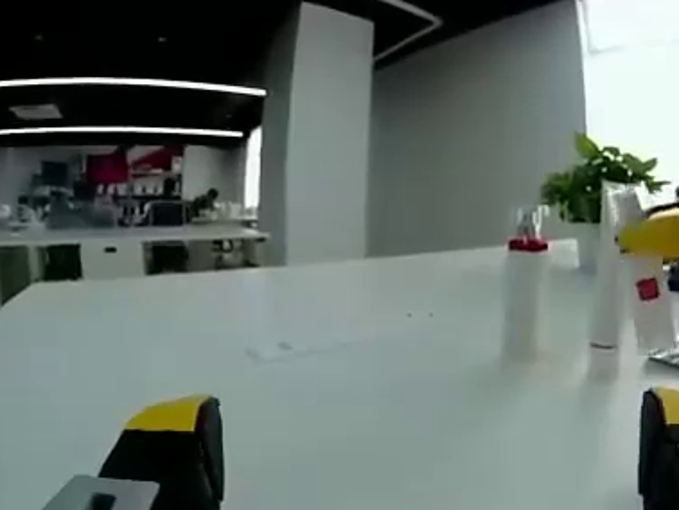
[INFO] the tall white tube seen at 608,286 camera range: 11 in
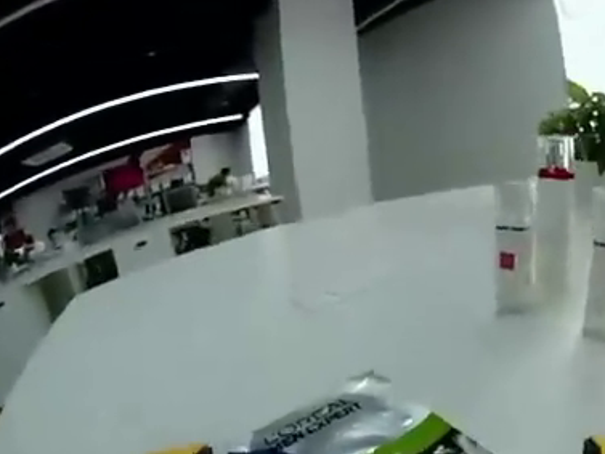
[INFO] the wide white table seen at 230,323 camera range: 15 in
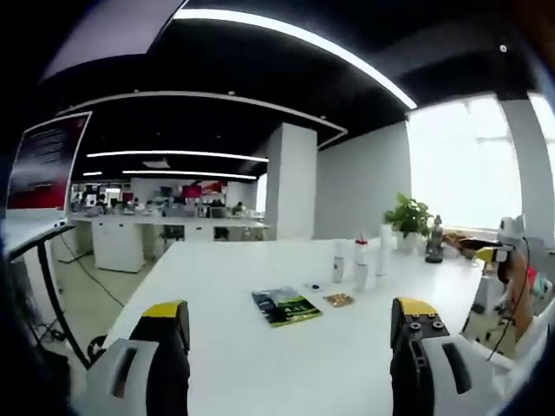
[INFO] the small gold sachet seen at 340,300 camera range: 16 in
